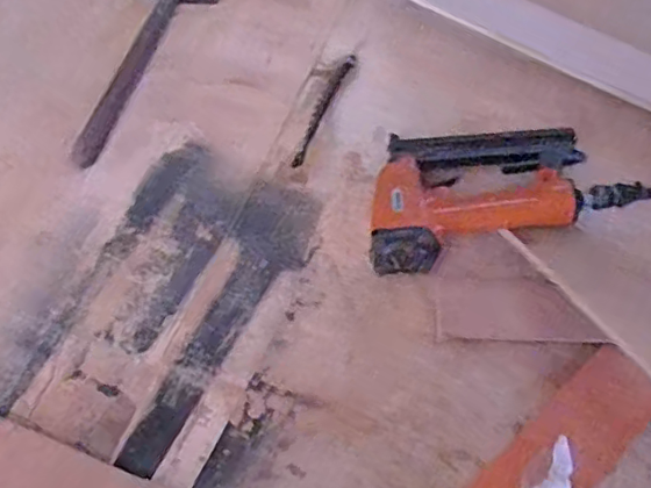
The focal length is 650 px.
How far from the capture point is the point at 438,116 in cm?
72.9

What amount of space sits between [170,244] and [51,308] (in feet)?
0.423

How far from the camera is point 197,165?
71.3cm

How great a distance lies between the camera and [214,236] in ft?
2.228

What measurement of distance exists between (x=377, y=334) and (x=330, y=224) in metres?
0.132

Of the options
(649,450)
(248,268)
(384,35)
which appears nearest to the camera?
(649,450)

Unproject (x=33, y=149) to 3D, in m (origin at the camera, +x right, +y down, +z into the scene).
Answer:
(-0.318, -0.103, 0.714)

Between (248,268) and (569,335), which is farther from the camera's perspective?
(248,268)

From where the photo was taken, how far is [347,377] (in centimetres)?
59.7

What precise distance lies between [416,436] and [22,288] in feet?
1.338

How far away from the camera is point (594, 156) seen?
0.659 meters

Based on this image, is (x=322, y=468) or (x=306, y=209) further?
(x=306, y=209)

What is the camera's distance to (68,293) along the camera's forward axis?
65.1 centimetres

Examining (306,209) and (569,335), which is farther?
(306,209)

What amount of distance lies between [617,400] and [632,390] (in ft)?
0.051

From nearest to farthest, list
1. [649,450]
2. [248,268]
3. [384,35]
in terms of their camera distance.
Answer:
[649,450]
[248,268]
[384,35]

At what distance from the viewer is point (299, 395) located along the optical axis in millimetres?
595

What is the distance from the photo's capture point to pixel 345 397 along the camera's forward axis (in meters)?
0.587

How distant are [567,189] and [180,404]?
421mm

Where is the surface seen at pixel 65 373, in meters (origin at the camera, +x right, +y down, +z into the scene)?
(-0.244, 0.122, 0.617)

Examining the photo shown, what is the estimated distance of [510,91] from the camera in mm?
726

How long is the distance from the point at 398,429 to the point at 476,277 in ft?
0.531

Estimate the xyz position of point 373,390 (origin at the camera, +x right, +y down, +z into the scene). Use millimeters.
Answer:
(43, 132, 586)
